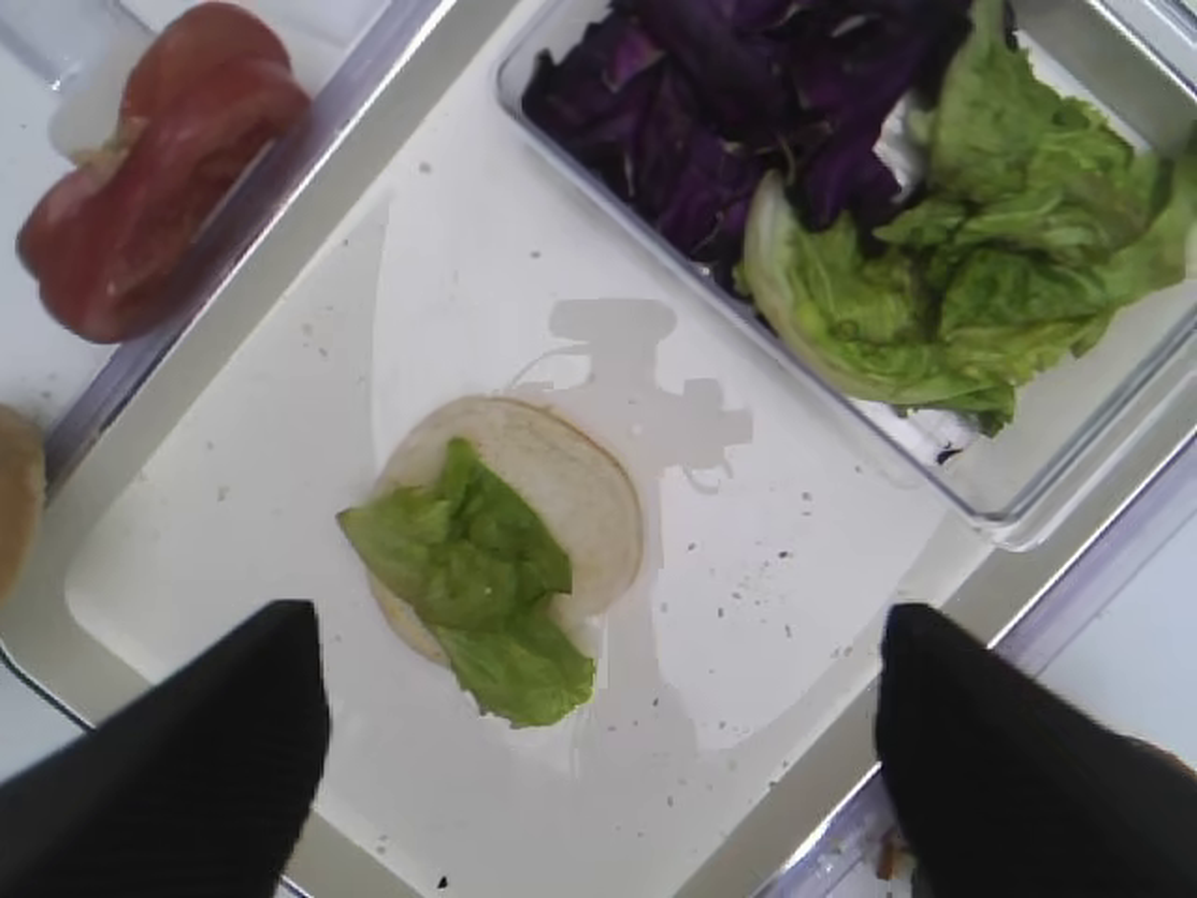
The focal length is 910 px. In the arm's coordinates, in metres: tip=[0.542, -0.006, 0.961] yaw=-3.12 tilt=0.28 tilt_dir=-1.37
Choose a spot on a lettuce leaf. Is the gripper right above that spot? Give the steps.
Lettuce leaf: at (468, 590)
Where the gripper would land: (627, 467)
Offset right in the picture: about -0.048 m
Offset up in the picture: about -0.035 m
Picture right, in the arm's axes = (cos(yaw), sin(yaw)) = (cos(-3.12), sin(-3.12)) = (-1.000, -0.022)
Picture up, in the arm's axes = (-sin(yaw), cos(yaw)) = (0.022, -1.000)
Move = offset right * picture right + offset up * picture up = -0.048 * (-1.000, -0.022) + (-0.035) * (0.022, -1.000) = (0.047, 0.036) m
Goal = tip + move = (0.542, -0.006) + (0.047, 0.036) = (0.589, 0.030) m
Distance to move = sqrt(0.047^2 + 0.036^2) = 0.059 m
Lined up (within 0.02 m)? 0.059 >= 0.02, so no
